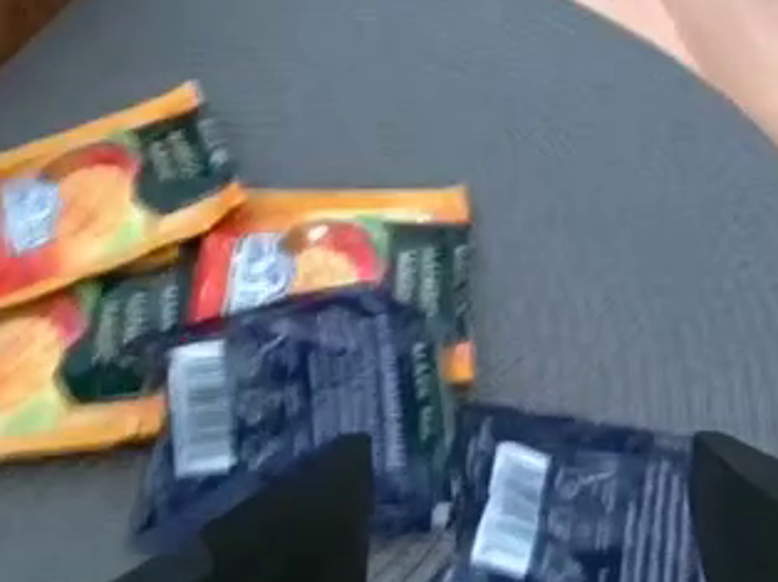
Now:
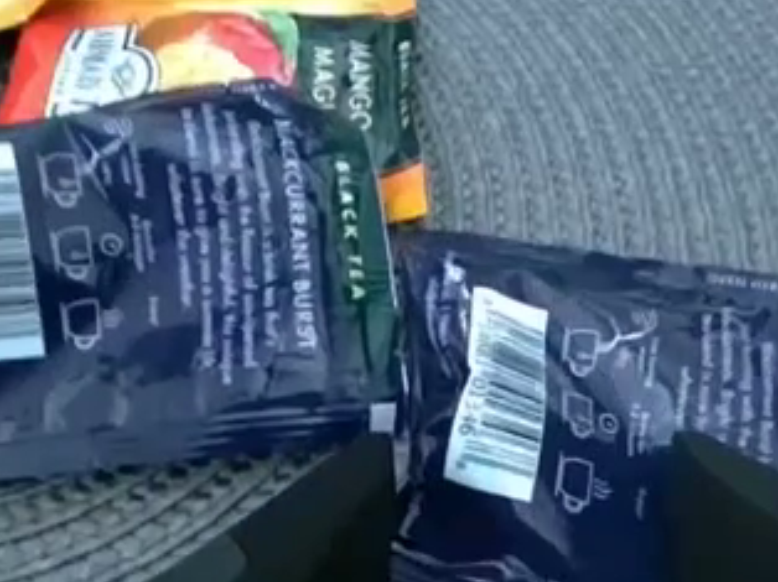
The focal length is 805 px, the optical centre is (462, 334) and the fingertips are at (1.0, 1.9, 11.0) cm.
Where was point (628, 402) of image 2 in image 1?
[596, 517]
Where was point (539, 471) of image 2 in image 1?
[533, 556]
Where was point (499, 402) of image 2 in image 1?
[509, 513]
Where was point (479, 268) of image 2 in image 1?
[505, 428]
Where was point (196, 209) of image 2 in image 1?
[325, 378]
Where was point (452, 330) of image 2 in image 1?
[481, 470]
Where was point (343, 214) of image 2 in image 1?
[418, 381]
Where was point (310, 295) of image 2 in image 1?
[398, 434]
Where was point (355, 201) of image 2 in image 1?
[426, 372]
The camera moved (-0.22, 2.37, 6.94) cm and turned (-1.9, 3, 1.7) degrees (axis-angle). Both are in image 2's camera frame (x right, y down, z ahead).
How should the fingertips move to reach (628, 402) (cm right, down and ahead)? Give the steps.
In image 1: (596, 517)
Lens distortion: small
Without the rotation = (596, 517) rotated by (1.9, -3, -1.7) degrees = (557, 485)
Shift in y = 485 - 402 = 83 px
Pixels from centre = 485 - 334 = 151 px
Depth = (focal length * move down - pixels from centre * move ahead) / shift = (805 * 2.37 - 151 * 6.94) / 83 = (1907.85 - 1047.94) / 83 = 859.91 / 83 = 10.4 cm
Right of the camera = (x - centre x) * depth / focal length = (628 - 462) * 10.4 / 805 = 2.1 cm
Down from the camera = (y - centre y) * depth / focal length = (402 - 334) * 10.4 / 805 = 0.9 cm
From the fingertips = (right, down, depth) - fingertips = (2.1, 0.9, 10.4) - (1.0, 1.9, 11.0) = (1.1, -1.0, -0.6) cm
Between the fingers? maybe
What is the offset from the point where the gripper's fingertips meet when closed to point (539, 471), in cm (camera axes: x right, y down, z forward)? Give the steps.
In image 1: (533, 556)
Lens distortion: small
Without the rotation = (533, 556) rotated by (1.9, -3, -1.7) degrees = (496, 525)
Shift in y = 525 - 471 = 54 px
Pixels from centre = 525 - 334 = 191 px
Depth = (focal length * move down - pixels from centre * move ahead) / shift = (805 * 2.37 - 191 * 6.94) / 54 = (1907.85 - 1325.54) / 54 = 582.31 / 54 = 10.8 cm
Right of the camera = (x - centre x) * depth / focal length = (539 - 462) * 10.8 / 805 = 1.0 cm
Down from the camera = (y - centre y) * depth / focal length = (471 - 334) * 10.8 / 805 = 1.8 cm
From the fingertips = (right, down, depth) - fingertips = (1.0, 1.8, 10.8) - (1.0, 1.9, 11.0) = (0.0, -0.1, -0.2) cm
Between the fingers? yes
